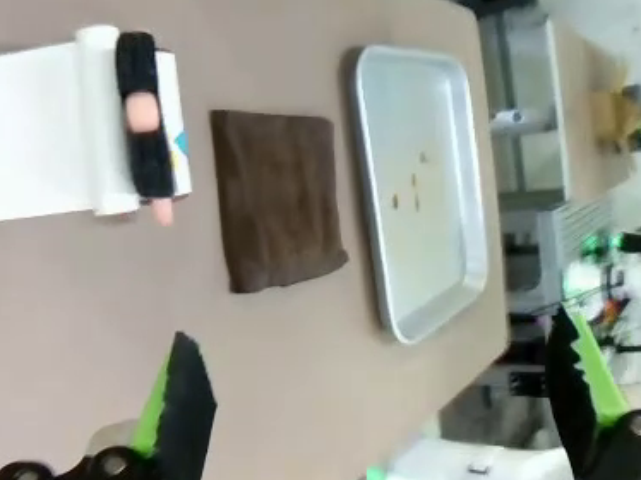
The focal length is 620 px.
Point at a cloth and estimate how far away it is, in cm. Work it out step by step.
Position in the image: (280, 199)
Endpoints: (270, 114), (288, 285)
Apparent size = sqrt((288 - 270)^2 + (285 - 114)^2) = 172 px
Real size ≈ 16.2 cm
Depth = focal length * real size / apparent size = 620 * 16.2 / 172 = 58.4 cm
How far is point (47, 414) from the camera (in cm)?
36.9
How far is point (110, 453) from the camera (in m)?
0.096
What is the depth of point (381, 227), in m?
0.739
